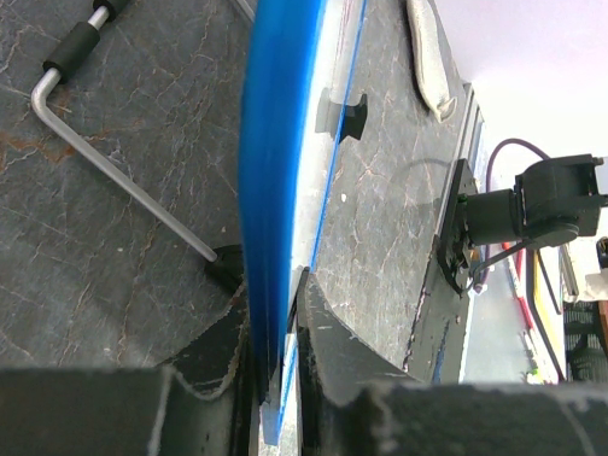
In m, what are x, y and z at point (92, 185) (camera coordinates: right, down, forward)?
(-0.083, -0.017, 0.182)

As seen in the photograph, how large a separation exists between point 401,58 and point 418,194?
6.00 inches

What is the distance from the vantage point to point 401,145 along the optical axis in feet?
1.551

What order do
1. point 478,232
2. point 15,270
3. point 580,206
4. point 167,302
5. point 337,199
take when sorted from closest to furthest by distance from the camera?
point 15,270 → point 167,302 → point 337,199 → point 580,206 → point 478,232

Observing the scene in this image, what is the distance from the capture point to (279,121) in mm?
66

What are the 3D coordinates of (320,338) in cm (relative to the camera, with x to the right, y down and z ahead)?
(0.3, 2.3, 10.1)

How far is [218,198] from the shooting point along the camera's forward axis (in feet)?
0.795

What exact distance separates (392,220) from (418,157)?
0.381 ft

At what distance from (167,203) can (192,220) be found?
0.054 feet

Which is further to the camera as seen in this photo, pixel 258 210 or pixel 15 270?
pixel 15 270

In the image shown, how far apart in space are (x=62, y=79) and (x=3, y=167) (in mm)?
44

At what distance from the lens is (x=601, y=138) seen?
83.0 centimetres

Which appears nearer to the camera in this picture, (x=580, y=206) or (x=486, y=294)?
(x=580, y=206)

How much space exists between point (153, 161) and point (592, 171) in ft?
1.499

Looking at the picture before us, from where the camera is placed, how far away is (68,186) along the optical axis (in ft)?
0.571

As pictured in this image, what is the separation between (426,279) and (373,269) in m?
0.118

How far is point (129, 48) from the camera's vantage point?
0.207 meters

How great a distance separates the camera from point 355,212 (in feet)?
1.208

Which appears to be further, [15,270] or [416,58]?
[416,58]

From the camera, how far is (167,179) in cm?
21.5

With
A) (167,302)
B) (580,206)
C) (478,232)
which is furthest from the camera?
(478,232)

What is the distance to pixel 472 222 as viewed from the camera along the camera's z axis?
56.1cm

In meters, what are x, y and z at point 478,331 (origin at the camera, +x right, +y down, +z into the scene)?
(0.215, 0.127, 0.592)
